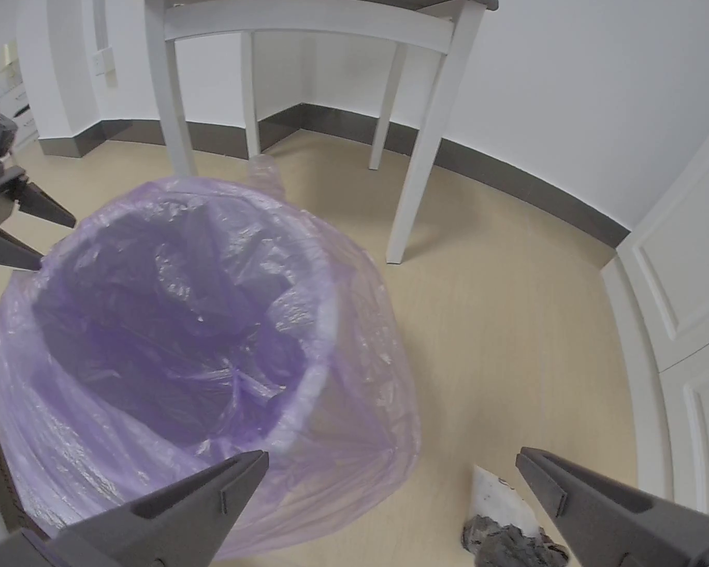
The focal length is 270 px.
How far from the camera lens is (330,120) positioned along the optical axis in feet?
2.75

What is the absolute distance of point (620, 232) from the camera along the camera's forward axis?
662 millimetres

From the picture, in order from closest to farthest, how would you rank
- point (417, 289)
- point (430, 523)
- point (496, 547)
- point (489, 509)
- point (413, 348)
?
point (496, 547)
point (489, 509)
point (430, 523)
point (413, 348)
point (417, 289)

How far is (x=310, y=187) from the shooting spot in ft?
2.13

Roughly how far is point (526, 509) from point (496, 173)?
86.8 cm

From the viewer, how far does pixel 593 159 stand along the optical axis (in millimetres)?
583

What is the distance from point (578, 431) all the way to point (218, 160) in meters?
1.05

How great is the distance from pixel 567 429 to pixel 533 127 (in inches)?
30.52

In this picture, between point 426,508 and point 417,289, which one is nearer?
point 426,508

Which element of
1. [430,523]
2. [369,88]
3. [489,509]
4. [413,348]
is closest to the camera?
[489,509]

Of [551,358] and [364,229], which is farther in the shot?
[364,229]

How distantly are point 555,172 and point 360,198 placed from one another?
61.6cm

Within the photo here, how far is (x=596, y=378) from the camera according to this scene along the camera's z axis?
37.9cm

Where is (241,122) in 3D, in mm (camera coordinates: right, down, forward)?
(-303, -425, 645)

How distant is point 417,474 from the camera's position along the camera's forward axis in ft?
0.91

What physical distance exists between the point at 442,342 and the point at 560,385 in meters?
0.24

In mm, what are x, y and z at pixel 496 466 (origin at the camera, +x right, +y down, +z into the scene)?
(192, 249, 283)

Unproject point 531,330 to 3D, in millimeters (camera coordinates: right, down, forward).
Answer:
(338, 83, 440)

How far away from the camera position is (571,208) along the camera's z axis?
712 mm

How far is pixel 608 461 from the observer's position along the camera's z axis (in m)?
0.27

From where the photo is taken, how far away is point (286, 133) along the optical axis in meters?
0.83

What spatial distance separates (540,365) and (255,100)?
2.755 ft

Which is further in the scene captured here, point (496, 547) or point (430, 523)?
point (430, 523)
